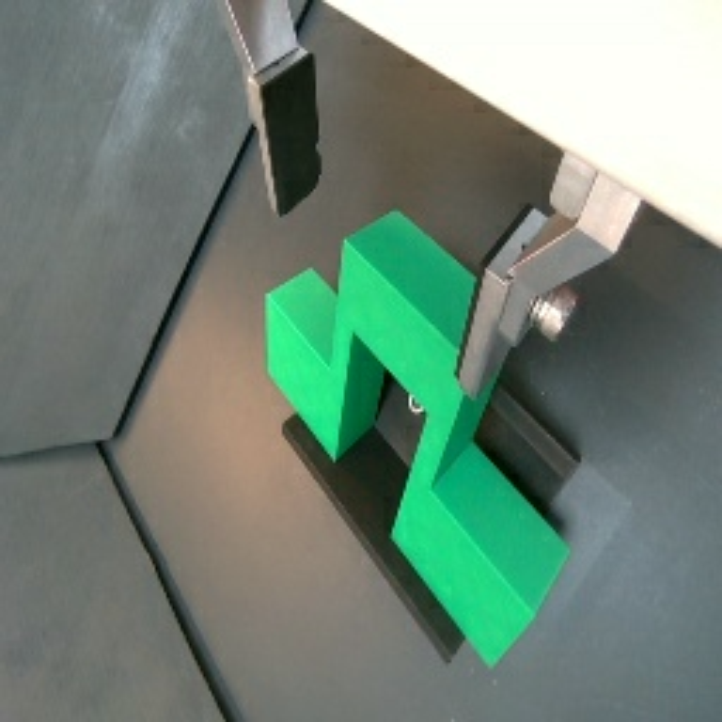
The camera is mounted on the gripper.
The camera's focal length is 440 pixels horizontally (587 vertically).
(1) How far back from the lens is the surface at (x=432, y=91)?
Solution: It's roughly 25.5 cm from the lens.
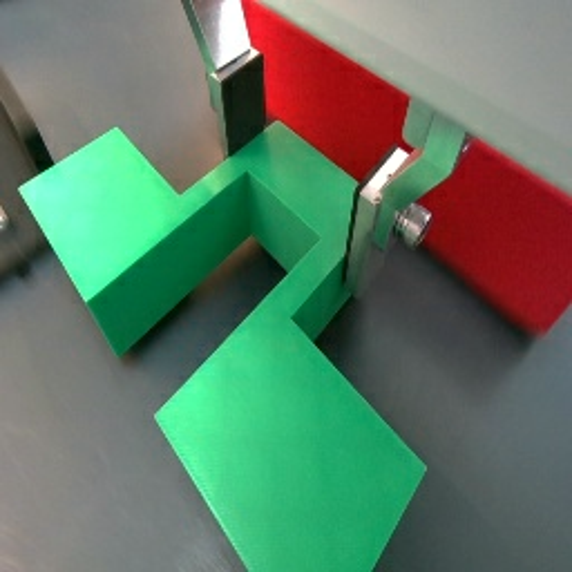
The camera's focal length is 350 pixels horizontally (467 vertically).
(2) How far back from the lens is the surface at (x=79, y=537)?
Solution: It's roughly 11.7 cm from the lens.
